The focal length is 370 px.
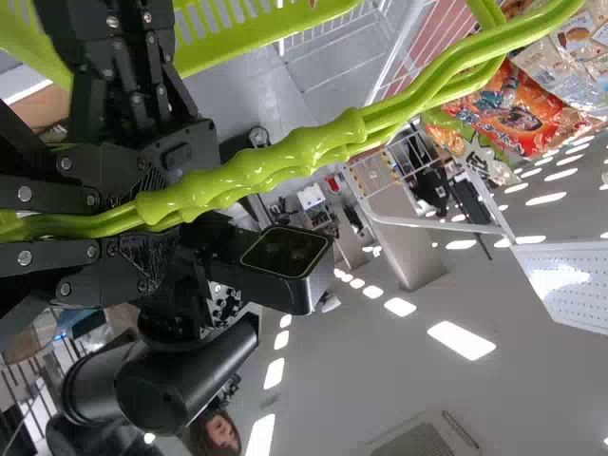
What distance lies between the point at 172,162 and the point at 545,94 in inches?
20.25

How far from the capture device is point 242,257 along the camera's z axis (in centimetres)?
22.4

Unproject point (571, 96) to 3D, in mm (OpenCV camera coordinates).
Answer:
(323, -155, 445)

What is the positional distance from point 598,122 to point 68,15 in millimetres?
590

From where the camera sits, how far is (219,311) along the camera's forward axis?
271 millimetres

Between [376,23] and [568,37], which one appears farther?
[376,23]

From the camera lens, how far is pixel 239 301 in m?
0.285

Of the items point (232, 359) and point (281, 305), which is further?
point (232, 359)

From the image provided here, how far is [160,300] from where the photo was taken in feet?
0.932

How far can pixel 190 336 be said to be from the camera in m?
0.297

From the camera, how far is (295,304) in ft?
0.672

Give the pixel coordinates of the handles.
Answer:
[256, 171]

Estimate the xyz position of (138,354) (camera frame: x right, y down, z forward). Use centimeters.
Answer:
(-13.8, 10.9, 31.0)

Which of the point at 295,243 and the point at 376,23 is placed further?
the point at 376,23

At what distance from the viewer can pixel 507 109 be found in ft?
1.782

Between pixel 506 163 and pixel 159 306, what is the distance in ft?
2.015

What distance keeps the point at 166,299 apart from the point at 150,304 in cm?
2.2

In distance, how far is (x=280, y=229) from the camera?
245 millimetres
